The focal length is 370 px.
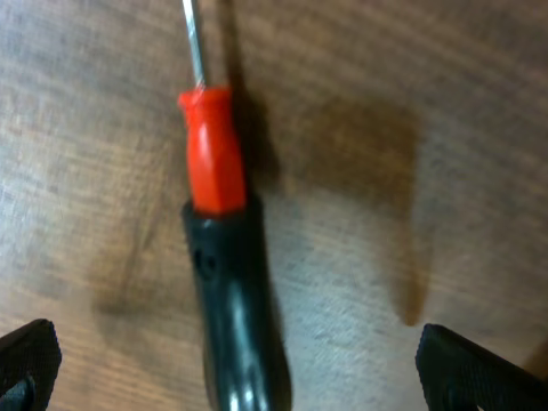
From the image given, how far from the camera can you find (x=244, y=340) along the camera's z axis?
0.281 ft

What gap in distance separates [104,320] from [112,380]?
0.025 metres

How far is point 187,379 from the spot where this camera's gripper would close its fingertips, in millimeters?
33

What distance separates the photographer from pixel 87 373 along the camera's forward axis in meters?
0.112

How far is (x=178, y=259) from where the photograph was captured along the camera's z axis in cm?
9.6

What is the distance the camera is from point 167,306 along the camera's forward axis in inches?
4.02

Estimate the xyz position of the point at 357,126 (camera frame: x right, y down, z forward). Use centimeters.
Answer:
(1.8, -1.7, 8.3)

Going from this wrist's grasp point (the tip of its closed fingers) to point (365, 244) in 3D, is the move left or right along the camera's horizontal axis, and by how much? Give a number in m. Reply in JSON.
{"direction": "right", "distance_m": 0.033}

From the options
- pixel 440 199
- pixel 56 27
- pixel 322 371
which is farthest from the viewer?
pixel 322 371

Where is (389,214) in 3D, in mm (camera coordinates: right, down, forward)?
(28, 2, 93)

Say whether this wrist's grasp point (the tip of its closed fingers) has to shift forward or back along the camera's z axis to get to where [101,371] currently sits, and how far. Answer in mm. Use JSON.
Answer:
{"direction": "forward", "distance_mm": 17}

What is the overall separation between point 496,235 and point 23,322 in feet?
0.433

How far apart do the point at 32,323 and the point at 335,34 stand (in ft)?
0.308

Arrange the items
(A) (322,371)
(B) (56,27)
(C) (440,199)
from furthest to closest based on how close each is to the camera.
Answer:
(A) (322,371)
(C) (440,199)
(B) (56,27)

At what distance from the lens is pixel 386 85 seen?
0.080 m

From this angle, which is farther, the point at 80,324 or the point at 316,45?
the point at 80,324

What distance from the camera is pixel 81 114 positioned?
7.9 centimetres

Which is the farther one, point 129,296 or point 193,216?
point 129,296

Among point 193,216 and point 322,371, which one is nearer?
point 193,216

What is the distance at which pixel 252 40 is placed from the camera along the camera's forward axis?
0.075 metres

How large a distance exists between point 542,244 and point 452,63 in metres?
0.053

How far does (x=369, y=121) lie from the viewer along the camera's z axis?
8.3 cm

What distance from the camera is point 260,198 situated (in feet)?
0.289

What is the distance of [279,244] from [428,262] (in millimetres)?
39

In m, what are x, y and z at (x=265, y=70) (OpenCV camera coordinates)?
(-0.002, -0.028, 0.077)

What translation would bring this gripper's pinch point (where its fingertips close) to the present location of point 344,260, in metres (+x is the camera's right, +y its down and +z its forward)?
(0.028, -0.020, 0.004)
